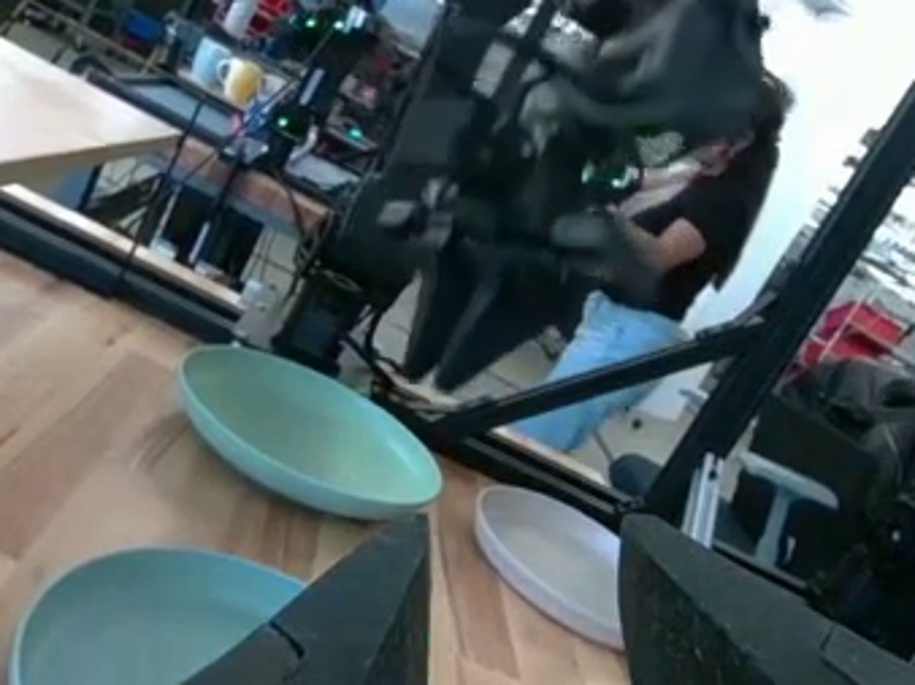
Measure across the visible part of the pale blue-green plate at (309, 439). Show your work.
Real size ≈ 19.3 cm
Edge pixels: (180, 374), (432, 499)
Size in the image = √((432 − 180)² + (499 − 374)²) = 281 px
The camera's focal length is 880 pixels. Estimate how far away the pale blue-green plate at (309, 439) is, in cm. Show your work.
Depth = focal length × real size ÷ size in the image = 880 × 19.3 ÷ 281 = 60.4 cm
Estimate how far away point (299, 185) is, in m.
1.871
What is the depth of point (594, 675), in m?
0.558
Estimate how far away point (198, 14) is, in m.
3.089
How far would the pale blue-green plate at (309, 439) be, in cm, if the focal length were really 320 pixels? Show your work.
Depth = focal length × real size ÷ size in the image = 320 × 19.3 ÷ 281 = 22.0 cm
